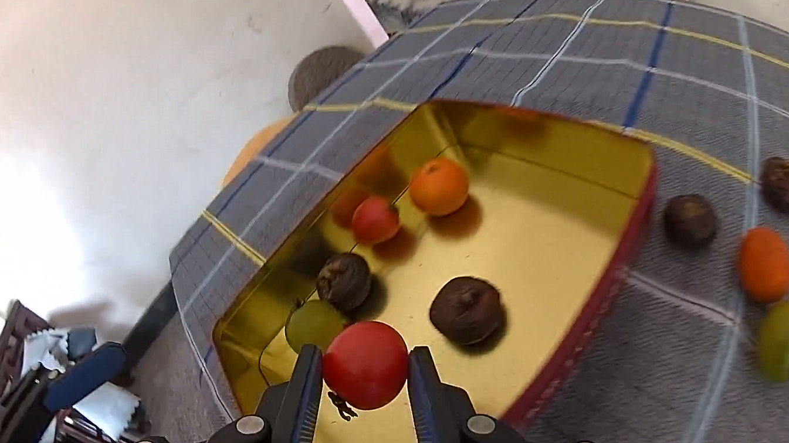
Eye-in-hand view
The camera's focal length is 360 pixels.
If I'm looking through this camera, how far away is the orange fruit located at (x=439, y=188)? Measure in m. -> 0.221 m
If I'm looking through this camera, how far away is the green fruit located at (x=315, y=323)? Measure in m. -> 0.208 m
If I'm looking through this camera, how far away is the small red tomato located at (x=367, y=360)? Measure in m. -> 0.115 m
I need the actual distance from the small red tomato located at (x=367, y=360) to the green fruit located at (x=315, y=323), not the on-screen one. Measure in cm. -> 9.8 cm
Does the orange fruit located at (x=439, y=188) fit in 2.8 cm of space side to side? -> nope
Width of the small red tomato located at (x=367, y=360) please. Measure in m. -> 0.028 m
